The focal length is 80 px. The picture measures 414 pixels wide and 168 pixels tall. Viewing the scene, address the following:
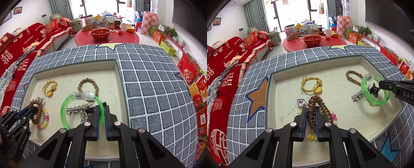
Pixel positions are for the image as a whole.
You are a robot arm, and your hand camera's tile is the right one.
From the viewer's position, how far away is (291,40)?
2.786 feet

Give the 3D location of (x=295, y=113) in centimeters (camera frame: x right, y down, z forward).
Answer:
(-3.2, 5.1, 15.0)

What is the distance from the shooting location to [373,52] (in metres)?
0.303

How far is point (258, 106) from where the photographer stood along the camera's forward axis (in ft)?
0.561

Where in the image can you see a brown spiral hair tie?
(317,102)

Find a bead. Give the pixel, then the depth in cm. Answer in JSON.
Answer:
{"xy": [310, 85], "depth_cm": 19.2}

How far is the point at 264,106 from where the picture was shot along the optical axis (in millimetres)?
170

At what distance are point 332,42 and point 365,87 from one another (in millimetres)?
712

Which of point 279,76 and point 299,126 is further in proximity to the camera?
point 279,76

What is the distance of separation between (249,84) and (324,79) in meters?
0.264

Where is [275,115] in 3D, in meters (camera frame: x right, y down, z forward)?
(-0.076, 0.059, 0.151)

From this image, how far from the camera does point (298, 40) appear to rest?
31.91 inches

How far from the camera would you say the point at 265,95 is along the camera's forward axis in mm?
192

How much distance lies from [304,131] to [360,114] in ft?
0.396

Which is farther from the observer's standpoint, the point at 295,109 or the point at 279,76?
the point at 279,76

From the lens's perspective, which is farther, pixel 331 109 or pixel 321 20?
pixel 321 20

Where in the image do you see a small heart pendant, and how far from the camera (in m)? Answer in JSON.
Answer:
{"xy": [300, 102], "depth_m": 0.157}

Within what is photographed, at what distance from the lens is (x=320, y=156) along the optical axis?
0.096 m

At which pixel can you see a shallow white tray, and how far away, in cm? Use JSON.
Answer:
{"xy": [274, 93], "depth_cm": 18.3}

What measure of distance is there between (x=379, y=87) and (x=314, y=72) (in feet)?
0.591

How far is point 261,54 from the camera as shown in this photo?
1.255 metres

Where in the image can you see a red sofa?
(226, 62)
